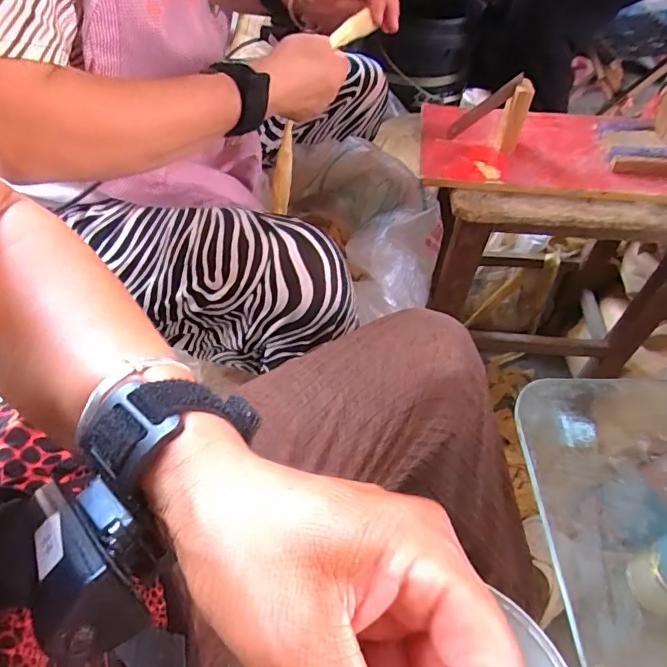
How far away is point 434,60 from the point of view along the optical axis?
1.218 m

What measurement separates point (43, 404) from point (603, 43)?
5.559 ft

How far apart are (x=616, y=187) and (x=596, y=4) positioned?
0.738 m

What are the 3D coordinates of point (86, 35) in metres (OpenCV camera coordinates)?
(-0.205, -0.248, 0.418)

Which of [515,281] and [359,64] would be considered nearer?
[359,64]

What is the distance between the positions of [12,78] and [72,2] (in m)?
0.093

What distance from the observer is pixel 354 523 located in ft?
0.491

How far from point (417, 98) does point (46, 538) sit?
4.307ft

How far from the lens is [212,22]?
58.0 cm

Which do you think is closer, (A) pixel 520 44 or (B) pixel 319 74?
(B) pixel 319 74

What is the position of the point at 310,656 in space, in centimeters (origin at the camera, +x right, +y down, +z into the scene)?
(-0.6, 8.4, 13.0)

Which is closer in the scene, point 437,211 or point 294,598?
point 294,598

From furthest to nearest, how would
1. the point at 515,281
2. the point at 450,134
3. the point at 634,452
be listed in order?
the point at 515,281, the point at 450,134, the point at 634,452

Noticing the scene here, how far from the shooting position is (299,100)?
467mm

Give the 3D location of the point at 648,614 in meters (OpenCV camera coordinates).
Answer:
(0.375, 0.335, 0.599)

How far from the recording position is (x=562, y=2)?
1.068 metres

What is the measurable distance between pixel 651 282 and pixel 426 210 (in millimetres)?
316

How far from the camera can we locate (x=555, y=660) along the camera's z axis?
43.6cm

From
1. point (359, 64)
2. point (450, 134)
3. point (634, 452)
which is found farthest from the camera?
point (359, 64)

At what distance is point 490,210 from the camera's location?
565 millimetres

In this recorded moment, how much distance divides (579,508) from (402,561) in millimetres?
212

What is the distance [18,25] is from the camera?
1.099ft

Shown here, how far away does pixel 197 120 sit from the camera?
400 mm
